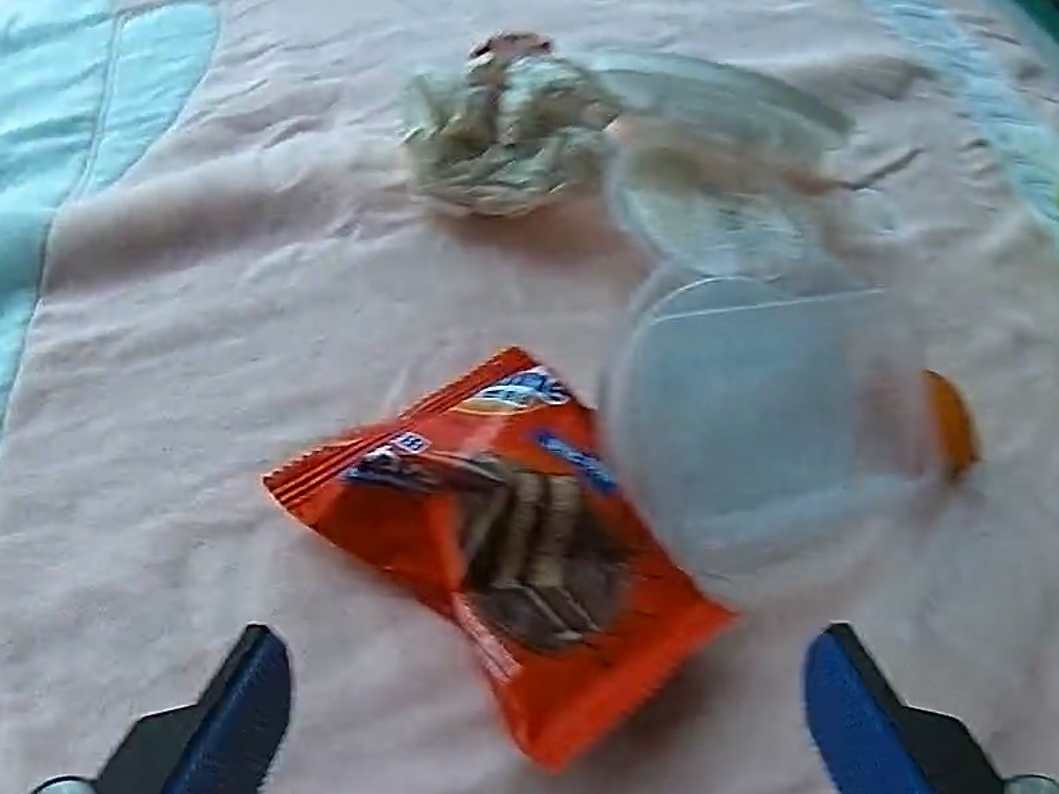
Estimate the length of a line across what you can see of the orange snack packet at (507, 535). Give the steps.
Actual span ≈ 8.5 cm
Edge pixels: (398, 418), (654, 692)
Span in pixels = sqrt((654 - 398)^2 + (692 - 418)^2) = 375 px
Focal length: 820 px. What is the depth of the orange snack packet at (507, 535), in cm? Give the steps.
Distance = focal length * actual span / span in pixels = 820 * 8.5 / 375 = 18.6 cm
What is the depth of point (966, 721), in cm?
20.0
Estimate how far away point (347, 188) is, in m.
0.25
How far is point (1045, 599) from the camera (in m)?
0.23
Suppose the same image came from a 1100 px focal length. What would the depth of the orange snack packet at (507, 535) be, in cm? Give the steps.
Distance = focal length * actual span / span in pixels = 1100 * 8.5 / 375 = 24.9 cm
